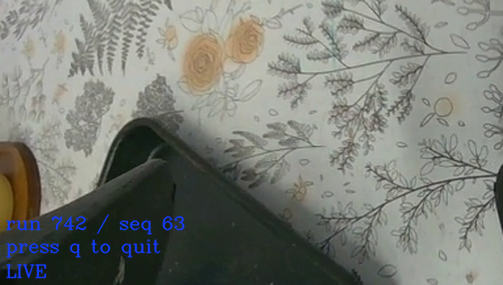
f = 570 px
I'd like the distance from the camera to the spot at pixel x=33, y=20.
Approx. 55.6 cm.
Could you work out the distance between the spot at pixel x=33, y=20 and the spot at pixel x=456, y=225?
Approx. 45.3 cm.
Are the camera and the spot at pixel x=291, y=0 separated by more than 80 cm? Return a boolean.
False
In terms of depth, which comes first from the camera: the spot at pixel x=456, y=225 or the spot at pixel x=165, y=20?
The spot at pixel x=456, y=225.
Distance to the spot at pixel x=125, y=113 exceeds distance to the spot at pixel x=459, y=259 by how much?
Approx. 19.4 cm.
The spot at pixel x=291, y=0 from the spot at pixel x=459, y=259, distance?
Approx. 17.1 cm.
